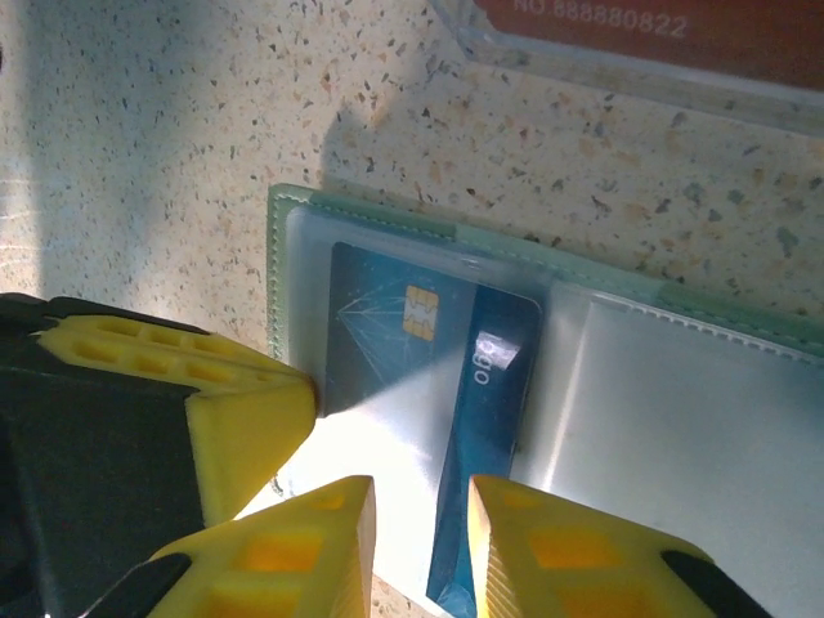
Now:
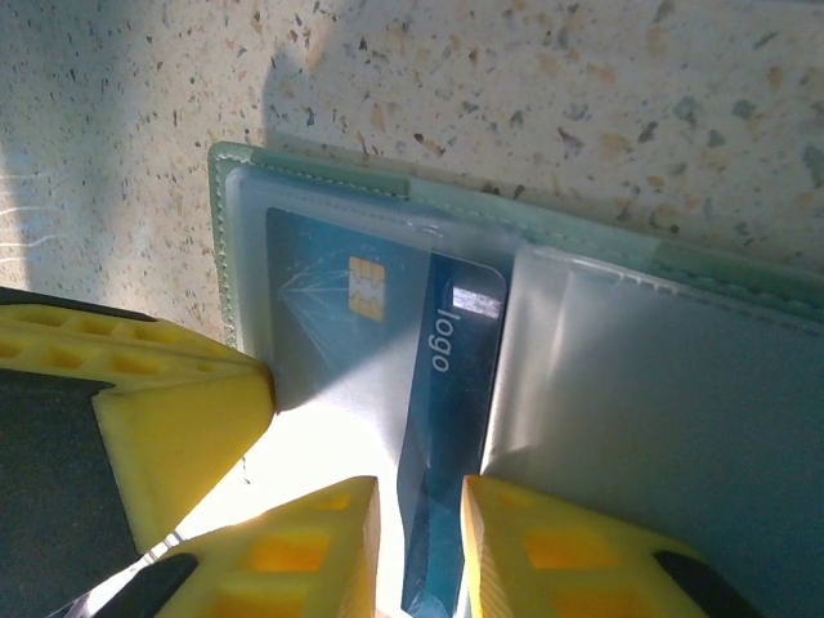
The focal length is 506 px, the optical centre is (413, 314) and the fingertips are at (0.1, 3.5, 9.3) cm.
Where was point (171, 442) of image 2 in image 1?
[245, 440]
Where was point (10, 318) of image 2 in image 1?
[95, 328]
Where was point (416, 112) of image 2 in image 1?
[470, 171]
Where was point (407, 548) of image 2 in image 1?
[439, 538]
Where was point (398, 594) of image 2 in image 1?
[423, 584]
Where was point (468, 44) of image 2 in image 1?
[519, 124]
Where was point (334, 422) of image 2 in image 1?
[377, 427]
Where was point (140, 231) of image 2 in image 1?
[181, 248]
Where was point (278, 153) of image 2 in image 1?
[337, 195]
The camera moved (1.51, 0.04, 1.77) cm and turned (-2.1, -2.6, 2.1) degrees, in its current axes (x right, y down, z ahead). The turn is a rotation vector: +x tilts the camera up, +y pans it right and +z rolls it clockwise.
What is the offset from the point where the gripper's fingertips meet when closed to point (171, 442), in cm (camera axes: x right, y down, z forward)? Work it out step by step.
In image 1: (245, 440)
Lens distortion: small
Without the rotation = (245, 440) rotated by (2.1, 2.6, -2.1) degrees = (276, 424)
Disparity in x = 276 - 171 = 105 px
Pixels from centre = 276 - 413 = -137 px
Depth = (focal length * move right - pixels from centre * move ahead) / disparity = (506 * 1.51 - (-137) * 1.77) / 105 = (764.06 - (-242.49)) / 105 = 1006.55 / 105 = 9.6 cm
Right of the camera = (x - centre x) * depth / focal length = (171 - 413) * 9.6 / 506 = -4.6 cm
Down from the camera = (y - centre y) * depth / focal length = (442 - 314) * 9.6 / 506 = 2.4 cm
Offset = (right, down, depth) - fingertips = (-4.6, 2.4, 9.6) - (0.1, 3.5, 9.3) = (-4.7, -1.1, 0.3) cm
Would the fingertips close on that exact spot? maybe
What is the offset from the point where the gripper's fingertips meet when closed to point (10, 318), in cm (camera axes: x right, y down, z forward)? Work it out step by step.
In image 1: (95, 328)
Lens distortion: small
Without the rotation = (95, 328) rotated by (2.1, 2.6, -2.1) degrees = (127, 320)
Disparity in x = 127 - 10 = 117 px
Pixels from centre = 127 - 413 = -286 px
Depth = (focal length * move right - pixels from centre * move ahead) / disparity = (506 * 1.51 - (-286) * 1.77) / 117 = (764.06 - (-506.22)) / 117 = 1270.28 / 117 = 10.9 cm
Right of the camera = (x - centre x) * depth / focal length = (10 - 413) * 10.9 / 506 = -8.7 cm
Down from the camera = (y - centre y) * depth / focal length = (318 - 314) * 10.9 / 506 = 0.1 cm
Offset = (right, down, depth) - fingertips = (-8.7, 0.1, 10.9) - (0.1, 3.5, 9.3) = (-8.8, -3.4, 1.6) cm
Would the fingertips close on that exact spot? no
